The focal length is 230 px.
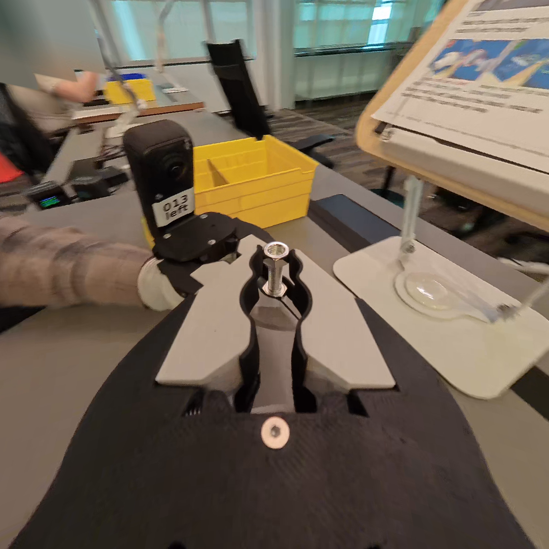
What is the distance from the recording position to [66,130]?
1.623 metres

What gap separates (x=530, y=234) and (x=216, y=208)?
1941 millimetres

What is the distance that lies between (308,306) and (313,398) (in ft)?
0.565

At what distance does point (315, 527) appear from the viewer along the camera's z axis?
0.038m

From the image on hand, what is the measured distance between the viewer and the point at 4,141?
1.304 m

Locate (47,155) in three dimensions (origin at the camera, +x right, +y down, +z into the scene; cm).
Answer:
(-150.8, -79.1, 152.7)

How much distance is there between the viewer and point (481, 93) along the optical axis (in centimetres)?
19.9

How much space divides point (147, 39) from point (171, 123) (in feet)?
17.344

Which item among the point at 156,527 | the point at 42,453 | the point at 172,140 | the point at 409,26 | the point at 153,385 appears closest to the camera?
the point at 156,527

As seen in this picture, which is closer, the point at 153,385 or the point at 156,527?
the point at 156,527

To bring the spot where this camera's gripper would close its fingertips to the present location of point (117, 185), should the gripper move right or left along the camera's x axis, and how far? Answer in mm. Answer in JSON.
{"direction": "left", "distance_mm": 480}

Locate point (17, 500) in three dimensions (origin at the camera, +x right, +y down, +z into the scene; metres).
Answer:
(-0.202, 0.177, 0.181)

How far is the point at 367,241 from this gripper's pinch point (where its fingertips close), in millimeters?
296

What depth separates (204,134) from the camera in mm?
1093

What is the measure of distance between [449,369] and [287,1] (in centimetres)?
567.8

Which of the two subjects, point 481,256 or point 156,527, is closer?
point 156,527

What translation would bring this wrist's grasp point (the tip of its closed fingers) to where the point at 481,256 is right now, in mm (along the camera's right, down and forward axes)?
(324, -14, 208)

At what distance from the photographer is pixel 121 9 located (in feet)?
10.820

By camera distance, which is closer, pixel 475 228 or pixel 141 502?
pixel 141 502

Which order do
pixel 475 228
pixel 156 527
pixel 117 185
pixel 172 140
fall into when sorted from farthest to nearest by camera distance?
pixel 475 228 > pixel 117 185 > pixel 172 140 > pixel 156 527

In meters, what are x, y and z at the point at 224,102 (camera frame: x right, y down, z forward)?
(-0.961, -3.308, 4.437)

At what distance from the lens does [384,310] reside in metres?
0.290

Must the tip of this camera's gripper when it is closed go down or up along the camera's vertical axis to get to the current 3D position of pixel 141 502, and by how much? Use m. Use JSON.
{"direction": "down", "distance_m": 0.055}

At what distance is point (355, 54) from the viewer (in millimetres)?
4757

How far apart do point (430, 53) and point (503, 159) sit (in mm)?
161

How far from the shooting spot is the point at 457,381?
0.744 ft

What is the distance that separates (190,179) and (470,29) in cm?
30.2
